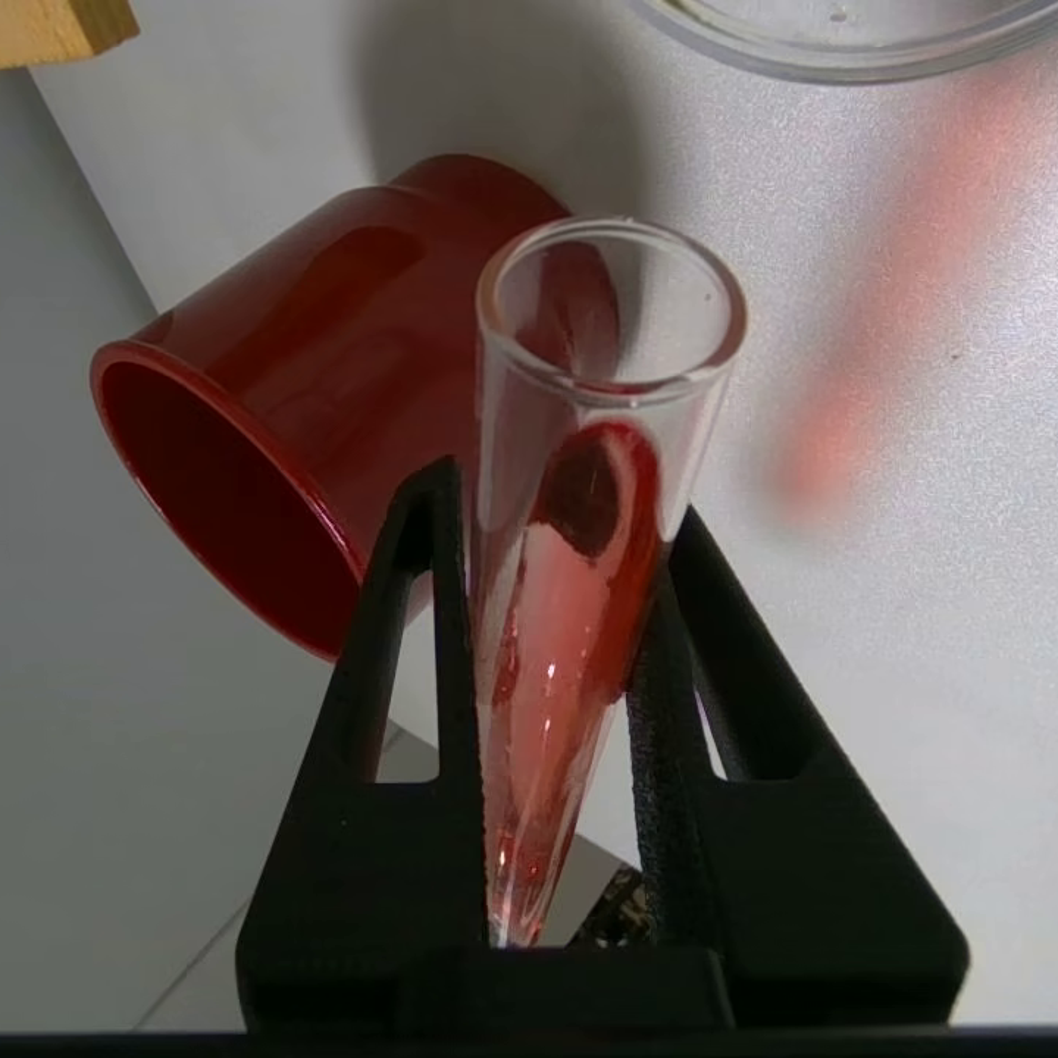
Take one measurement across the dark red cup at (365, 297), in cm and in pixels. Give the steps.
True span ≈ 10.9 cm
Edges: (187, 544), (468, 156)
Apparent span = √((468 - 187)² + (544 - 156)²) = 479 px
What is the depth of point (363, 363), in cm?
16.9
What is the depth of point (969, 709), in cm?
22.4
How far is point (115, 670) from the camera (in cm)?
42.2
